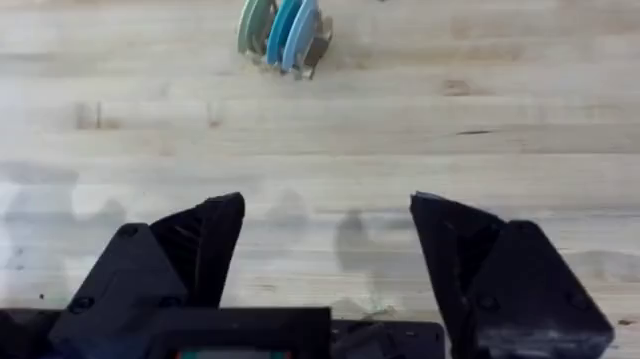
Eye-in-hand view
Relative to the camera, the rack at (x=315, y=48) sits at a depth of 0.583 m.
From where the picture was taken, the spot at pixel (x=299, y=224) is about 0.561 m away.
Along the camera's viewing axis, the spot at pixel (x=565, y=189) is 0.529 m out.
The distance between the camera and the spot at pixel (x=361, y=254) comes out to 0.547 m.
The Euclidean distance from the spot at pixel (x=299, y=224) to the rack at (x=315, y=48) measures 0.281 m.
